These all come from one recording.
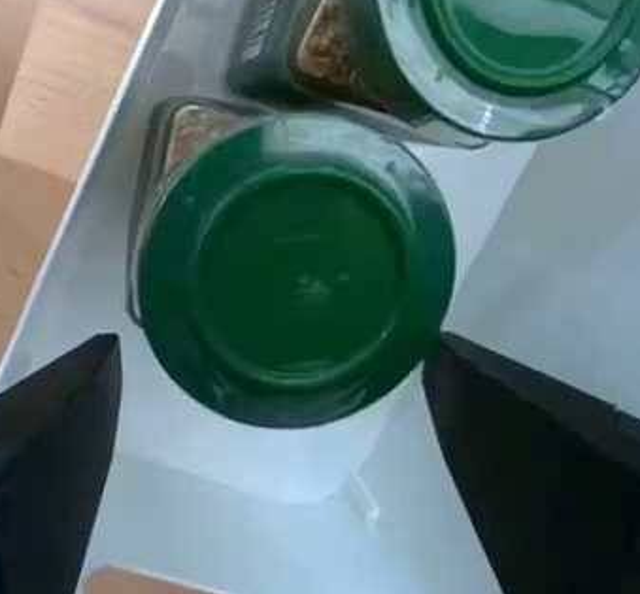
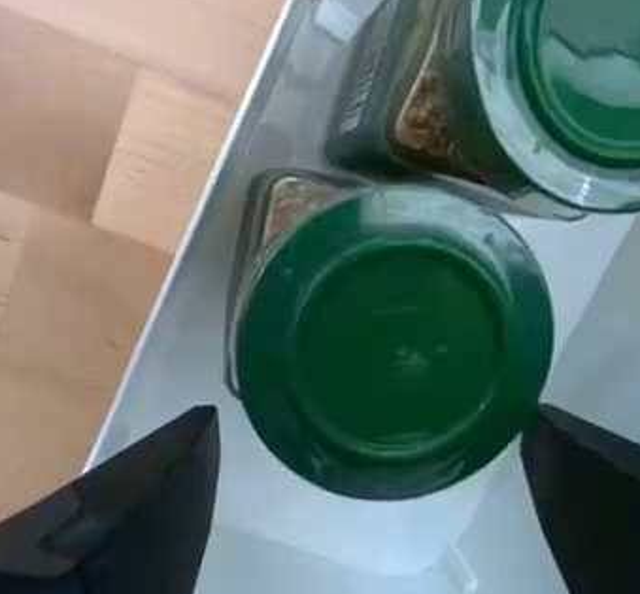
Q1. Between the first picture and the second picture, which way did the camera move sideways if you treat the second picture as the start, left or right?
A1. right

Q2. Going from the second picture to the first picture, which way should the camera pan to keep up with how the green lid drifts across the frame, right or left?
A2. left

